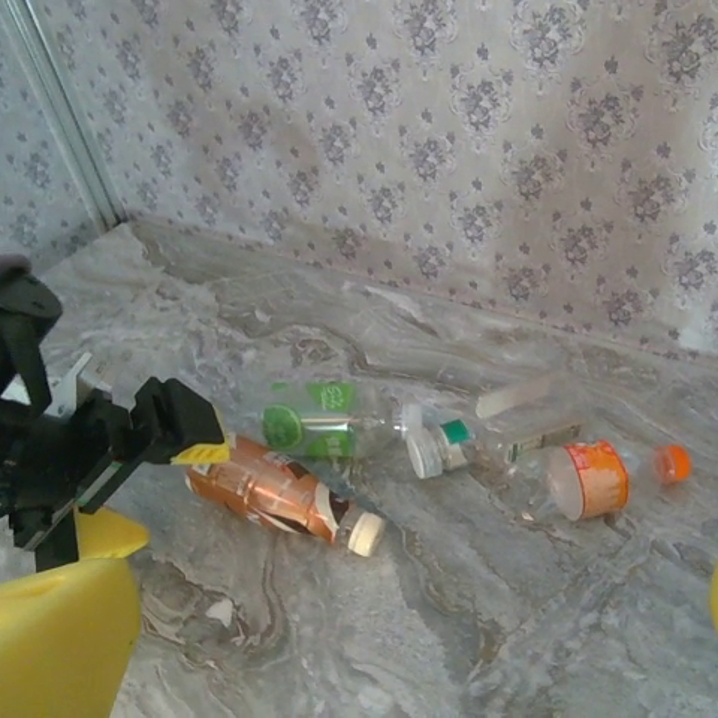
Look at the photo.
Q: The arm nudges the green-labelled bottle at (311, 422) directly toward the green cap at (455, 433). In which image direction does the green-labelled bottle at (311, 422) move, right or left?
A: Right.
Q: Would pushing the green-labelled bottle at (311, 422) to the left, as seen from the camera, move it toward the green cap at (455, 433)?
A: No.
